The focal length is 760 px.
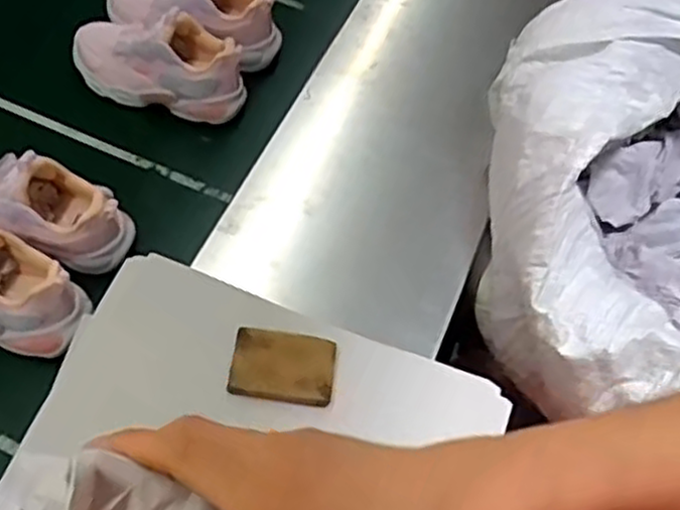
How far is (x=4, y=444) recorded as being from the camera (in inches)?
23.69

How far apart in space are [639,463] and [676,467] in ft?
0.056

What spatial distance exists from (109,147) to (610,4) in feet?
1.706

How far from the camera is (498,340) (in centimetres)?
71.9

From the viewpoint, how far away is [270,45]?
85.6 cm

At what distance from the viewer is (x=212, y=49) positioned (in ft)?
2.644

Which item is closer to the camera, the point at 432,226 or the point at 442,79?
the point at 432,226

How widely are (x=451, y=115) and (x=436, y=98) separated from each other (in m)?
0.026

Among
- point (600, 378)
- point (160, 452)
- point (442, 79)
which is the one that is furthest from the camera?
point (442, 79)

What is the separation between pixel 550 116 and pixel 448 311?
191 millimetres

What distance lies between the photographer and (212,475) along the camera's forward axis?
29.3 centimetres

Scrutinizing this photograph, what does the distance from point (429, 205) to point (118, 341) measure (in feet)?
1.144

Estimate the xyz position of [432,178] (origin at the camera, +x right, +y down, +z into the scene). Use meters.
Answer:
(0.094, -0.078, 0.791)

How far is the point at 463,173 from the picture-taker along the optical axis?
80.4 centimetres

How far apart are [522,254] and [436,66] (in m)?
0.320

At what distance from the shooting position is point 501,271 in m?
0.708

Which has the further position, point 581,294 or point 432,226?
point 432,226

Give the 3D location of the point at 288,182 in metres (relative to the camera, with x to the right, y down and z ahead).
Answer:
(-0.051, -0.071, 0.746)

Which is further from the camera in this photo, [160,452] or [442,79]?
[442,79]

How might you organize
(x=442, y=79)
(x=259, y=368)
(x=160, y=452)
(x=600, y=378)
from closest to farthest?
(x=160, y=452), (x=259, y=368), (x=600, y=378), (x=442, y=79)

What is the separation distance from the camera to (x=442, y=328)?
27.12 inches

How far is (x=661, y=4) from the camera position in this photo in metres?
0.760

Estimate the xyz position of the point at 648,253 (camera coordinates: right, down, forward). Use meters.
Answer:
(0.324, -0.002, 0.835)
